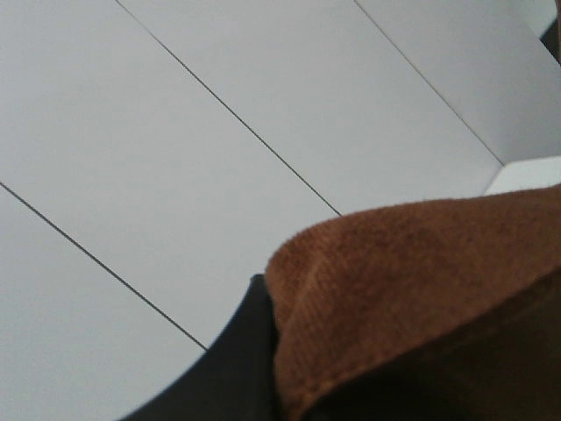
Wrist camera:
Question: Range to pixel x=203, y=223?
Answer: 0.774 m

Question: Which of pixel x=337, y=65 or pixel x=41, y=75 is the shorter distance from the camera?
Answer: pixel x=41, y=75

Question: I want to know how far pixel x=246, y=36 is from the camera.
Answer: 0.824 m

